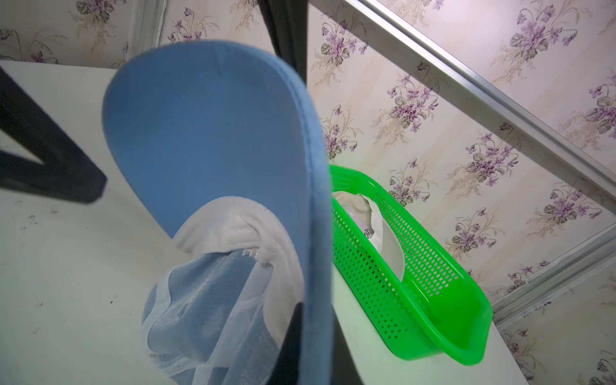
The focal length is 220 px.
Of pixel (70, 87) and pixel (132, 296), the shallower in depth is pixel (132, 296).
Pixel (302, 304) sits 8 cm from the camera.
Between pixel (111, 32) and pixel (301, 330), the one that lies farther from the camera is pixel (111, 32).
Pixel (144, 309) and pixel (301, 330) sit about 20 cm from each other.
